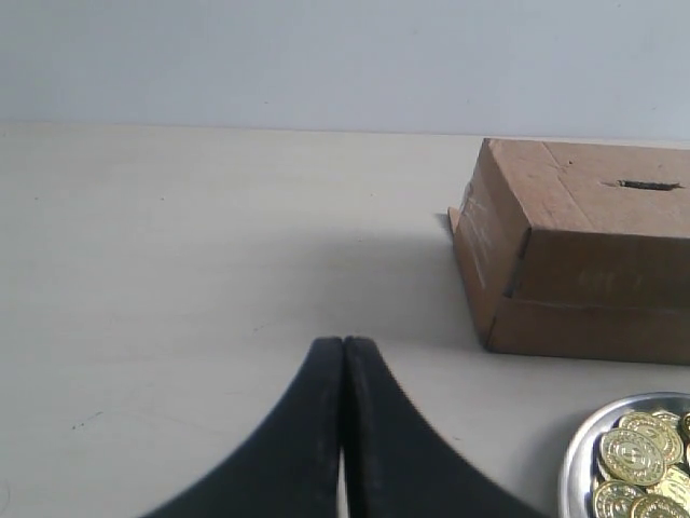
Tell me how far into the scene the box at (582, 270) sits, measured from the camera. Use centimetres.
32.7 centimetres
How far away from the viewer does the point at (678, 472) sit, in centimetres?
29.2 centimetres
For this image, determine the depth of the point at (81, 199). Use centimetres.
50.7 centimetres
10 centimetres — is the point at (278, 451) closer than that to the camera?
Yes
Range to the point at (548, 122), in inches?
27.4 inches
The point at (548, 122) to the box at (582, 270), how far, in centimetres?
42.2 centimetres
